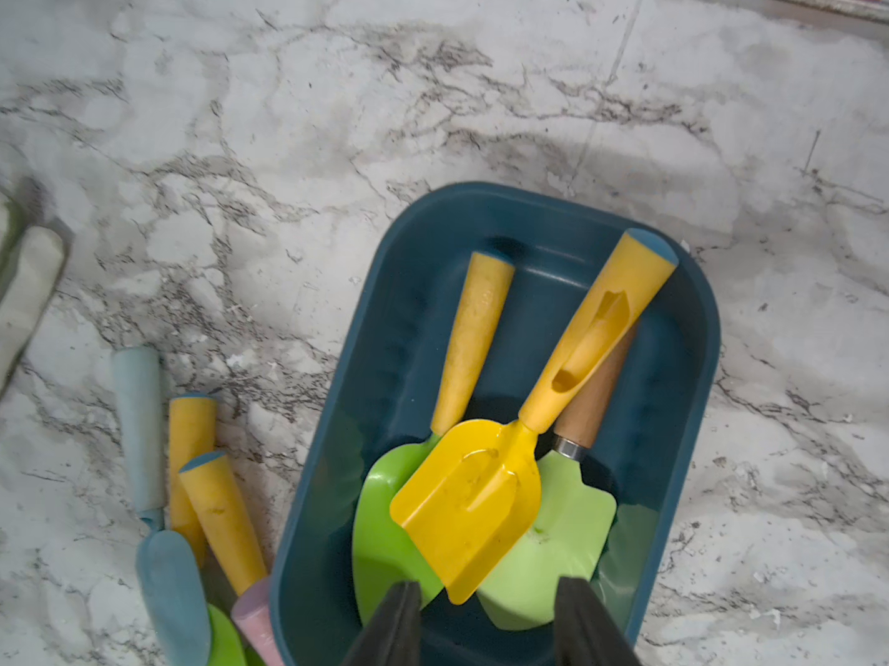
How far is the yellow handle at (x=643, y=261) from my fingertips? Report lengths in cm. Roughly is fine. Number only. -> 14
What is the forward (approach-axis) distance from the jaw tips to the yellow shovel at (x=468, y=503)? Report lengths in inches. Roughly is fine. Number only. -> 4
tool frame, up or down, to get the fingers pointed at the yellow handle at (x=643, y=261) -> up
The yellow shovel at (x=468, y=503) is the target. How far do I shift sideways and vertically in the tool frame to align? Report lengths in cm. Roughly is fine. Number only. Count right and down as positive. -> -1, 7
